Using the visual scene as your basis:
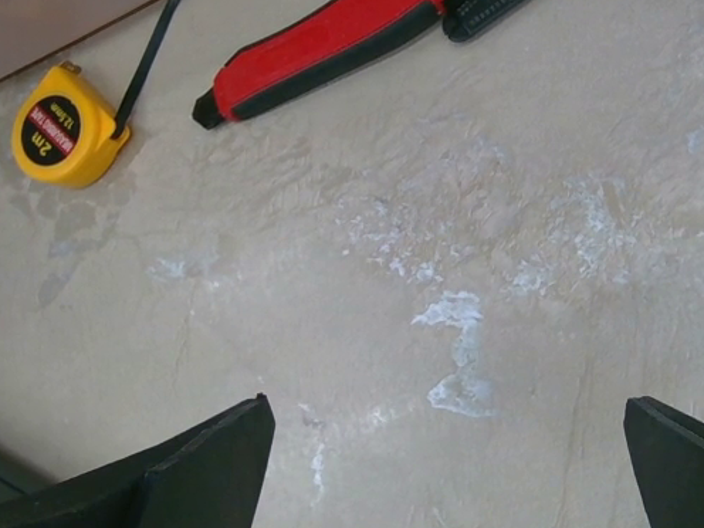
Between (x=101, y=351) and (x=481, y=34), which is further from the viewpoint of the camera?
(x=101, y=351)

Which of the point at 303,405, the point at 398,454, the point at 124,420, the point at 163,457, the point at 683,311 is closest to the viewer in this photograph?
the point at 163,457

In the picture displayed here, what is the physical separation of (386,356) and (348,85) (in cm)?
13.9

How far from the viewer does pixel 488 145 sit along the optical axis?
0.946 ft

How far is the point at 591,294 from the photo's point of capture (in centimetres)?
26.3

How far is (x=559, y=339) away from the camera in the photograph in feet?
0.877

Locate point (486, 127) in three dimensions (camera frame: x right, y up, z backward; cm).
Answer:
(6.5, 6.6, -29.0)

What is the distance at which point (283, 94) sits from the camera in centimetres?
32.3

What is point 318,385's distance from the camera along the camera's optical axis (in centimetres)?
31.2

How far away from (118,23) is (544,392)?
31.6 centimetres

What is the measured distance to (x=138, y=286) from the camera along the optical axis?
14.17 inches

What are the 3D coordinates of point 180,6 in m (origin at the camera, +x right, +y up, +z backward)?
(-0.095, 0.146, -0.367)

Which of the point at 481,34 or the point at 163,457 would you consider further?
the point at 481,34

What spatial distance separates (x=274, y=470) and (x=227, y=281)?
0.325 feet

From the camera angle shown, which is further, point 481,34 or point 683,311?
point 481,34

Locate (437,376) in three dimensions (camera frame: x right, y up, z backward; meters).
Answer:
(0.041, -0.053, -0.288)

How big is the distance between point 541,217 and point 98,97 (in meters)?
0.257

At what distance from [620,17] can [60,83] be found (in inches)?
11.75

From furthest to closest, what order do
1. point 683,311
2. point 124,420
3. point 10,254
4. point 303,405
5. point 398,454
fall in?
point 10,254, point 124,420, point 303,405, point 398,454, point 683,311

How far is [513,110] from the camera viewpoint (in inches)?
11.24

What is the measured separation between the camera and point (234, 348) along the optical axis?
333 millimetres

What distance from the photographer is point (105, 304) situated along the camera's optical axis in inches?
14.46

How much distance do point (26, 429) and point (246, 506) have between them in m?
0.298
